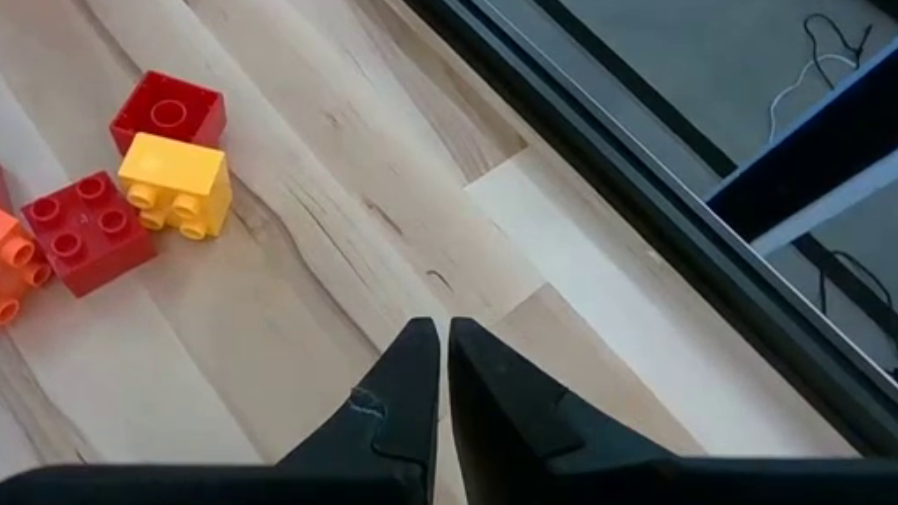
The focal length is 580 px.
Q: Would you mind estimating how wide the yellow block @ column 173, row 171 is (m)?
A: 0.040
